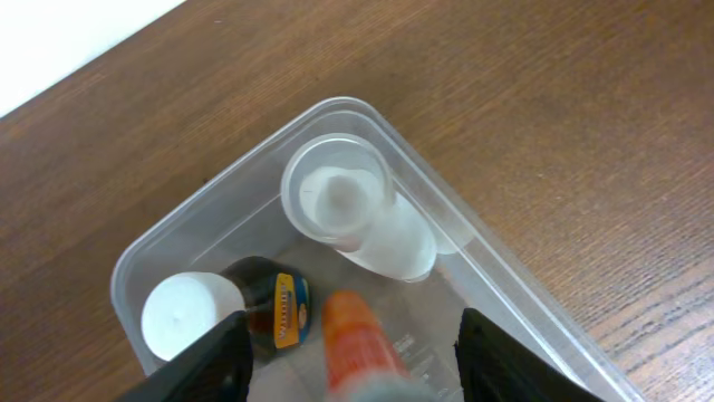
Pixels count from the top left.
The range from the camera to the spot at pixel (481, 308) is 21.7 cm.
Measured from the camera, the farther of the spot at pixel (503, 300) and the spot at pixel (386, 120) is the spot at pixel (386, 120).
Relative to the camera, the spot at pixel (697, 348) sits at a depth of 19.6 cm.
